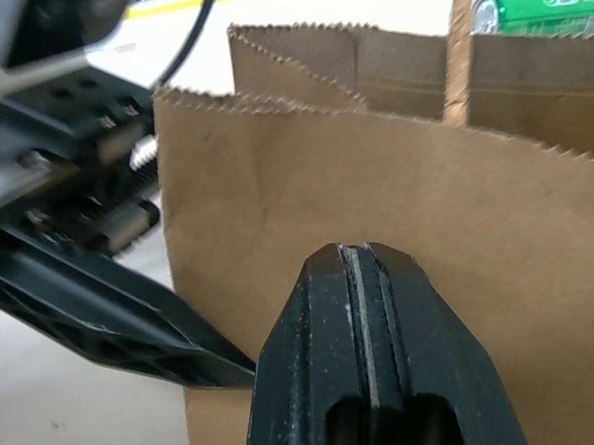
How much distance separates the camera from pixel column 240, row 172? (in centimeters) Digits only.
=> 10.1
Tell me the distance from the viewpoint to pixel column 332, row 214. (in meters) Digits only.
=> 0.097
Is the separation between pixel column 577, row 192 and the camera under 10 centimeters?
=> Yep.
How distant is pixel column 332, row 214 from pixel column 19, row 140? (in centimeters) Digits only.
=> 8.8
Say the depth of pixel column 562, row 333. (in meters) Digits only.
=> 0.085
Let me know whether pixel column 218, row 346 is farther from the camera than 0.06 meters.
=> Yep.
